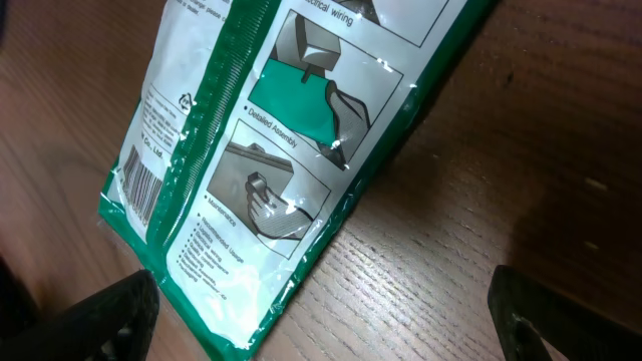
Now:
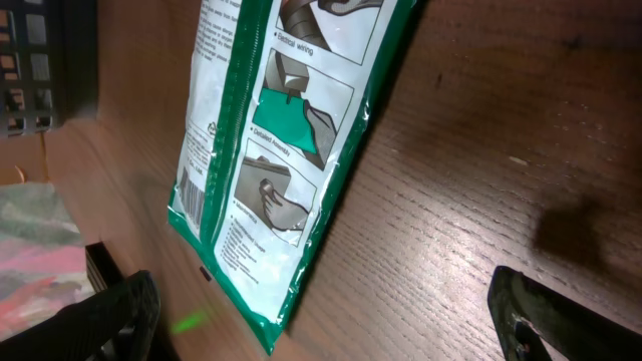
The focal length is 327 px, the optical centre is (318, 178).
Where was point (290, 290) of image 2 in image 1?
[271, 310]
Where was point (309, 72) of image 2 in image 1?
[342, 47]
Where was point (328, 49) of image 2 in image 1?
[376, 21]
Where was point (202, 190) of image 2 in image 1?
[159, 177]
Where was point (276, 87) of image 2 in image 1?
[289, 60]
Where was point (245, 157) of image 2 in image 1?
[230, 143]
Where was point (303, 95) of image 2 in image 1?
[328, 75]
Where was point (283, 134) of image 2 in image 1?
[291, 120]
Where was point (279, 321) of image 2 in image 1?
[248, 346]
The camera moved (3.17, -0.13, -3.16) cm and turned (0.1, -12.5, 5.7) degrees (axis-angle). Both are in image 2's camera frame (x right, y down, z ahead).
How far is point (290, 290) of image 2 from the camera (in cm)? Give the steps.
Match in image 1: (271, 310)
Lens distortion: small
With the camera's turn undone = (271, 310) rotated by (-0.1, 12.5, -5.7) degrees = (356, 311)
Parallax in x = 356 - 290 = 66 px
Pixels from centre = 356 - 318 = 38 px
Depth = (focal length · move right - pixels from centre · move ahead) / parallax = (327 · 3.17 - 38 · (-3.16)) / 66 = (1036.59 - (-120.08)) / 66 = 1156.67 / 66 = 17.5 cm
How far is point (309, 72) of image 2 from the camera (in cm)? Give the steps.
Match in image 1: (342, 47)
Lens distortion: small
With the camera's turn undone = (342, 47) rotated by (-0.1, 12.5, -5.7) degrees = (402, 37)
Parallax in x = 402 - 309 = 93 px
Pixels from centre = 402 - 318 = 84 px
Depth = (focal length · move right - pixels from centre · move ahead) / parallax = (327 · 3.17 - 84 · (-3.16)) / 93 = (1036.59 - (-265.44)) / 93 = 1302.03 / 93 = 14.0 cm
